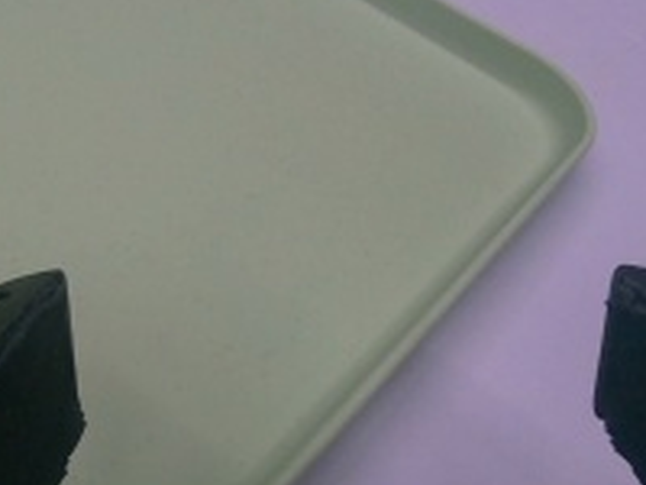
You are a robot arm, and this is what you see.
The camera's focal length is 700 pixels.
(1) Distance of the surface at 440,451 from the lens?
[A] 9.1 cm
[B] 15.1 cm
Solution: B
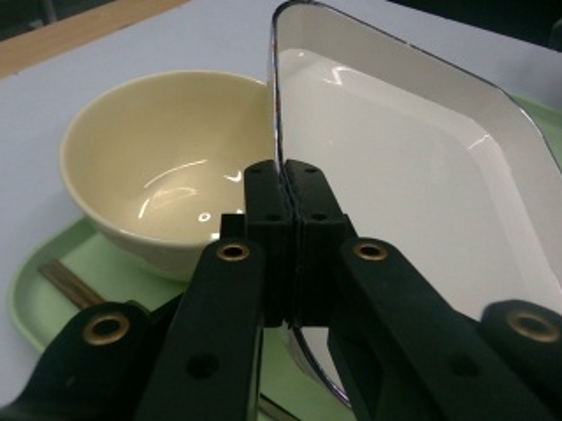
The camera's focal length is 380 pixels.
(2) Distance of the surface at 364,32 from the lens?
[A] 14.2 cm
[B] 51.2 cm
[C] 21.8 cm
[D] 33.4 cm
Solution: C
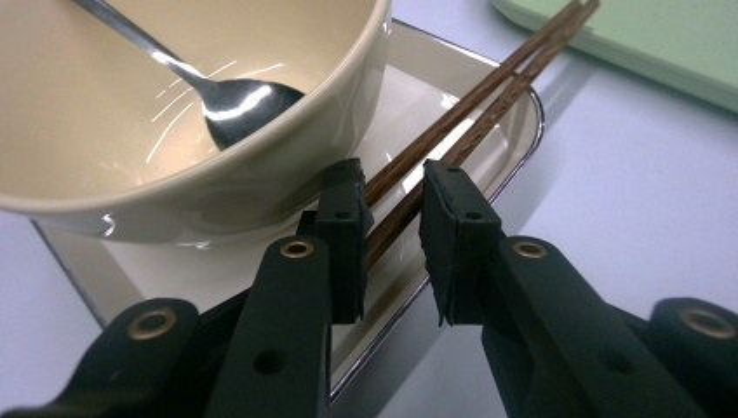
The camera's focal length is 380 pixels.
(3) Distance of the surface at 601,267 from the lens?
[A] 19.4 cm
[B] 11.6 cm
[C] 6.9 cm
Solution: B
